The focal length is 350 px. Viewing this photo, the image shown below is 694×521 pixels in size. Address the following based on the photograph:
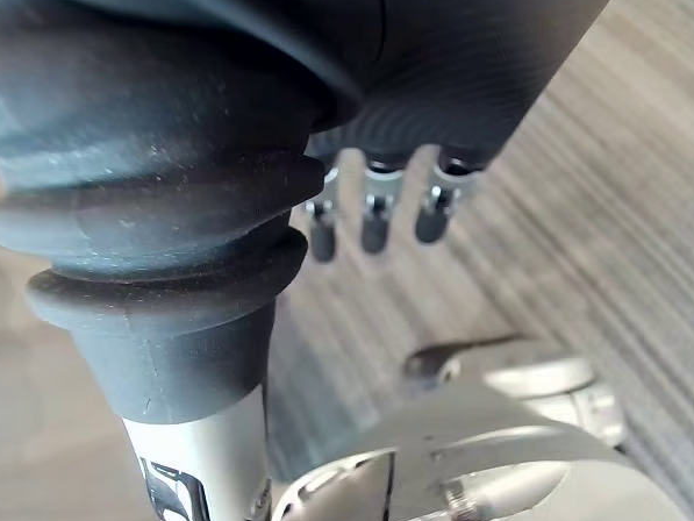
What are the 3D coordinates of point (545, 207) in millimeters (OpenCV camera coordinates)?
(318, -84, 577)

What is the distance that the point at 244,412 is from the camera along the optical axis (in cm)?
6.8

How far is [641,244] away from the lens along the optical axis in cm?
52.6

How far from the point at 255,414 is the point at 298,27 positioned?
0.220ft

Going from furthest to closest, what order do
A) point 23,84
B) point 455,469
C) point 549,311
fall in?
point 549,311 → point 455,469 → point 23,84

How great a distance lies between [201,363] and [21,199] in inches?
1.31

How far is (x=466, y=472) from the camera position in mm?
147

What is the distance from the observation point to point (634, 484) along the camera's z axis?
0.156m

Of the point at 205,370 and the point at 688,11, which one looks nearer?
the point at 205,370

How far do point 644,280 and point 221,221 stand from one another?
25.29 inches

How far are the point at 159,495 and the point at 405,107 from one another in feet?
0.339

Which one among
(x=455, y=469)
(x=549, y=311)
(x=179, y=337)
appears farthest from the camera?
(x=549, y=311)

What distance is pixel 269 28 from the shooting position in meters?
0.037

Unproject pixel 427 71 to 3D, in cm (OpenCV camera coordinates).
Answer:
(1.3, -3.0, 5.7)

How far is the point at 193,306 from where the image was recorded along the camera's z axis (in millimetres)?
50

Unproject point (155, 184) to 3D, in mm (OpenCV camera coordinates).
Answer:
(-23, -9, 42)

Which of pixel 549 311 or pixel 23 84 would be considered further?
pixel 549 311

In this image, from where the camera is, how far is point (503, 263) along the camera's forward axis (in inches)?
22.44

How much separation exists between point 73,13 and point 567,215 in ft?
2.134

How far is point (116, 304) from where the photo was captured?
0.049 metres

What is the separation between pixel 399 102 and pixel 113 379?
7.1 centimetres

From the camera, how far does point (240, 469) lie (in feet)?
0.238

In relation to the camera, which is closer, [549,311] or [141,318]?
[141,318]
